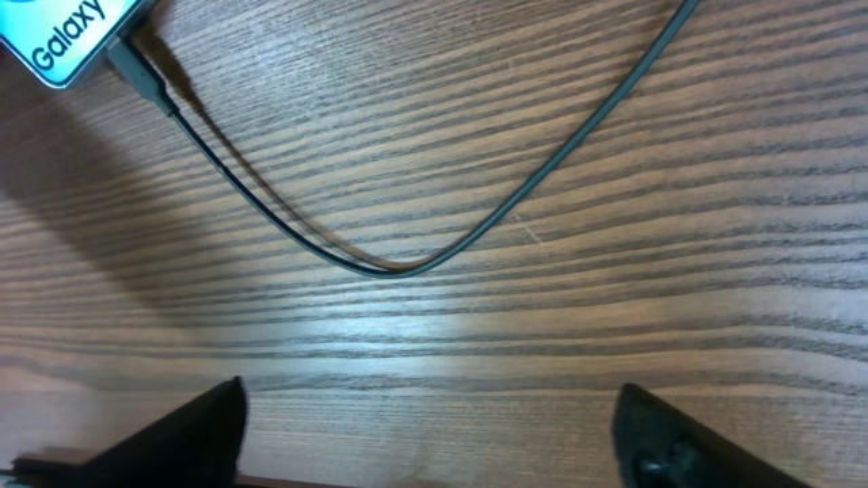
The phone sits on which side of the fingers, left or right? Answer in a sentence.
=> The side of the gripper that the phone is on is the left.
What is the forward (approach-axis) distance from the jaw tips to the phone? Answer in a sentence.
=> The gripper's remaining advance to be level with the phone is 0.137m.
